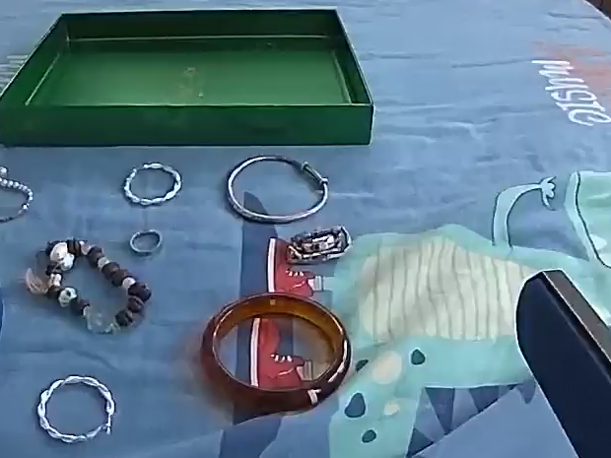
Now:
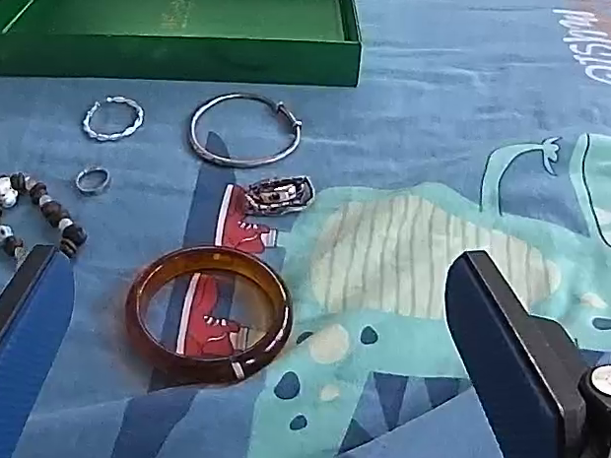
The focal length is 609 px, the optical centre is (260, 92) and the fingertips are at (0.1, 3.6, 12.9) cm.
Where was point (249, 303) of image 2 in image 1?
[309, 340]
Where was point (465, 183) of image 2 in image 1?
[478, 223]
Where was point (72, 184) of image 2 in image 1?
[126, 246]
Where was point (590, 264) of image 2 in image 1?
[592, 282]
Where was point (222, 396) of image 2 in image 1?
[301, 421]
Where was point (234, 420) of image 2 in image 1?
[313, 440]
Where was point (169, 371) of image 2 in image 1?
[249, 405]
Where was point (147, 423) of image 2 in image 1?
[239, 451]
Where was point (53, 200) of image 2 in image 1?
[112, 262]
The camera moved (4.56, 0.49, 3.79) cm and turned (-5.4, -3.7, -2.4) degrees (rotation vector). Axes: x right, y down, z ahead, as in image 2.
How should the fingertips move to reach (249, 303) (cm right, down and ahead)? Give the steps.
Match in image 1: (309, 340)
Lens distortion: large, but it mostly cancels out here
Corrected for the turn = (309, 340) rotated by (5.4, 3.7, 2.4) degrees = (338, 279)
Parallax in x = 338 - 249 = 89 px
Pixels from centre = 338 - 260 = 78 px
Depth = (focal length * move right - pixels from centre * move ahead) / parallax = (609 * 4.56 - 78 * 3.79) / 89 = (2777.04 - 295.62) / 89 = 2481.42 / 89 = 27.9 cm
Right of the camera ~ -0.5 cm
Down from the camera ~ 10.1 cm
From the fingertips = (right, down, depth) - fingertips = (-0.5, 10.1, 27.9) - (0.1, 3.6, 12.9) = (-0.6, 6.5, 15.0) cm
Between the fingers? no
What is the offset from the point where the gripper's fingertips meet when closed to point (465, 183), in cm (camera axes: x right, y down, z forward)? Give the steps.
Match in image 1: (478, 223)
Lens distortion: too large to triangulate
Estimated depth ~ 32.8 cm
Right of the camera ~ 11.6 cm
Down from the camera ~ 5.1 cm
From the fingertips = (right, down, depth) - fingertips = (11.6, 5.1, 32.8) - (0.1, 3.6, 12.9) = (11.5, 1.5, 19.9) cm
Between the fingers? no
